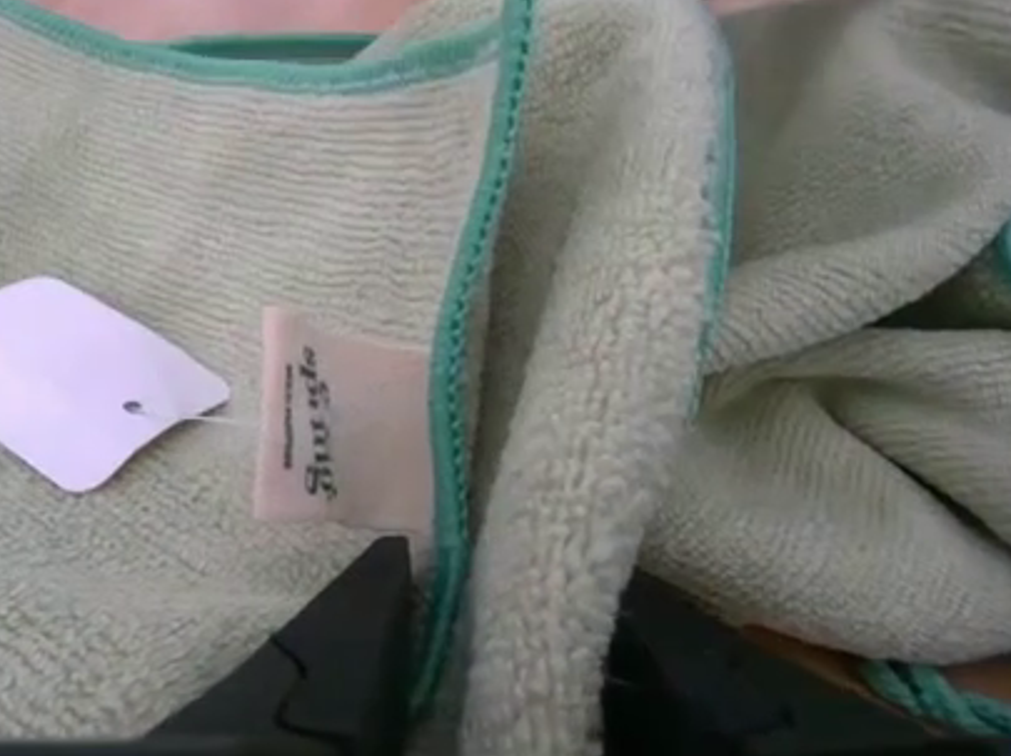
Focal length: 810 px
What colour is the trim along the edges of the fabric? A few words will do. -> Teal green
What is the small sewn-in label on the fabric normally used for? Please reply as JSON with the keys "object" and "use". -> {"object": "sewn-in label", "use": "showing the brand or maker of the item"}
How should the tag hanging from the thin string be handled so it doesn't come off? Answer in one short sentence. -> Hold the fabric itself and avoid pulling on the tag or its thin string.
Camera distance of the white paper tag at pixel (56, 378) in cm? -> ~13 centimetres
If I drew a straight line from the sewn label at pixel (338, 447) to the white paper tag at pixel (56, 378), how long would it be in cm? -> ~5 centimetres
